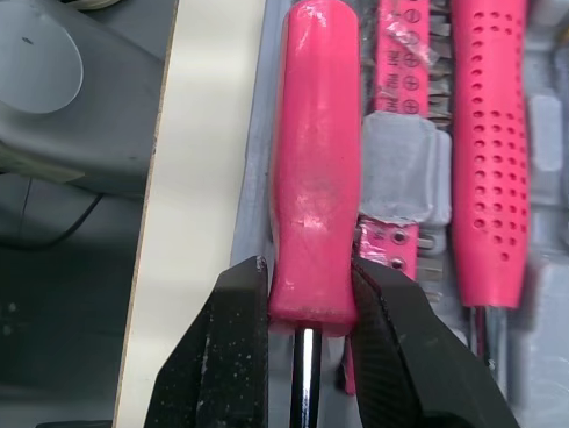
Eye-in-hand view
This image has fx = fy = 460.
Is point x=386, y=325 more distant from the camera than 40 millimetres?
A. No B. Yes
B. Yes
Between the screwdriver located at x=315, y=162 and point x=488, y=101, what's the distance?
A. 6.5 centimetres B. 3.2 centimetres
A. 6.5 centimetres
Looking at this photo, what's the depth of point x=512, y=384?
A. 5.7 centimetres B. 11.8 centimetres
B. 11.8 centimetres
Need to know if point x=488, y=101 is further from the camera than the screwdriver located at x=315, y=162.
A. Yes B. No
A. Yes
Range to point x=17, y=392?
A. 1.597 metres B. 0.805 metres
B. 0.805 metres
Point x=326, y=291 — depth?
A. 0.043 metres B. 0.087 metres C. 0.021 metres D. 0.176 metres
B. 0.087 metres
